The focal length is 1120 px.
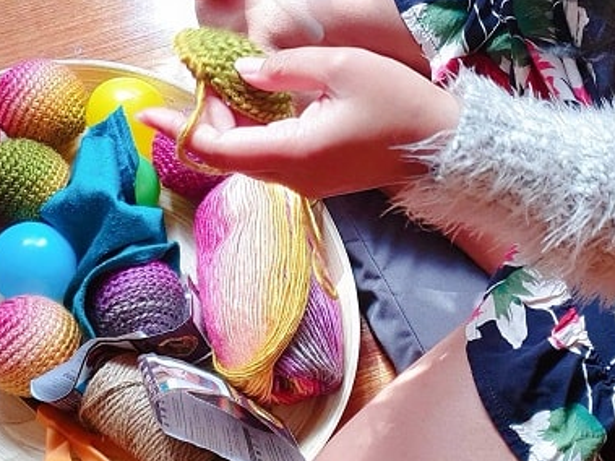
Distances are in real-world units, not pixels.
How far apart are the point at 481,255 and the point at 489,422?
0.26m

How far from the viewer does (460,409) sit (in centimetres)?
78

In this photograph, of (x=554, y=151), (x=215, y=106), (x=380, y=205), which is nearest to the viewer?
(x=554, y=151)

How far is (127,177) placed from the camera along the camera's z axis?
1.00m

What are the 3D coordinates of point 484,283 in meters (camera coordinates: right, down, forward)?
(0.16, 0.05, 1.01)

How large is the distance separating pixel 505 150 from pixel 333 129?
0.30 ft

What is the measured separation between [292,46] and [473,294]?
27 centimetres

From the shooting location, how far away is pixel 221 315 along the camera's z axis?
94 centimetres

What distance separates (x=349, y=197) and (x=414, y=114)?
458 mm

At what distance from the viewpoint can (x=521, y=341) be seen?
761 millimetres

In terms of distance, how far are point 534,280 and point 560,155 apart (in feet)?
0.68

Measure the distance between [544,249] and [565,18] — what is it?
0.26 meters

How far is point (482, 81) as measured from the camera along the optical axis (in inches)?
23.8

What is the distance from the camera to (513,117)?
23.4 inches

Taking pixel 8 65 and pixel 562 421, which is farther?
pixel 8 65

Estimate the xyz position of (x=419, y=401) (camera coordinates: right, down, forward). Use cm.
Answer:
(8, 12, 81)

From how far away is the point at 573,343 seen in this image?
29.2 inches

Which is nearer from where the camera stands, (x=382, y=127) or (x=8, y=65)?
(x=382, y=127)

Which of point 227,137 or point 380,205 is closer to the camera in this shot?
point 227,137

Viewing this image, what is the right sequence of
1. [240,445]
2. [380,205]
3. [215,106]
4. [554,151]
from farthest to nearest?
[380,205] > [240,445] > [215,106] > [554,151]

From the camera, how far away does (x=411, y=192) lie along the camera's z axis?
61cm

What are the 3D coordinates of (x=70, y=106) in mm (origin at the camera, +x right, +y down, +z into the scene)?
(-215, -113, 1021)

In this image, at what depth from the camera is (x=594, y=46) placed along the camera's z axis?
735 mm
